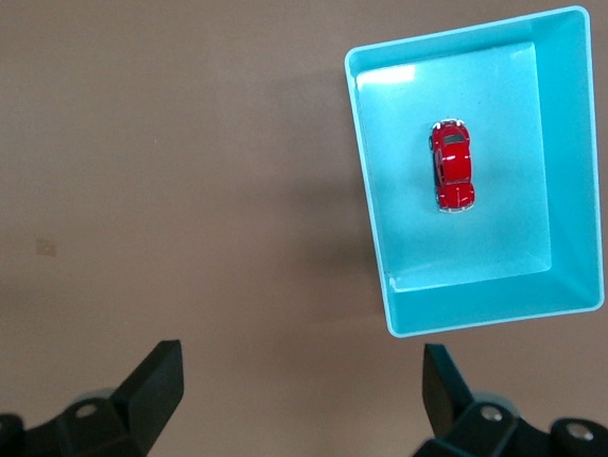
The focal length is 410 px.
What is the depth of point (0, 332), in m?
0.605
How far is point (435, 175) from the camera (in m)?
0.527
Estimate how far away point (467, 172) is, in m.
0.493
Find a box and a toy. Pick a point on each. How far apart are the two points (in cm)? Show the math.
Box: pixel (571, 161), depth ~ 46.2 cm
Toy: pixel (453, 165), depth ~ 49.1 cm
Difference across the image ~ 12.6 cm
Depth difference = 49.1 - 46.2 = 2.9 cm
Straight-line distance = sqrt(difference across the image**2 + depth difference**2) = sqrt(12.6**2 + 2.9**2) = 12.9 cm
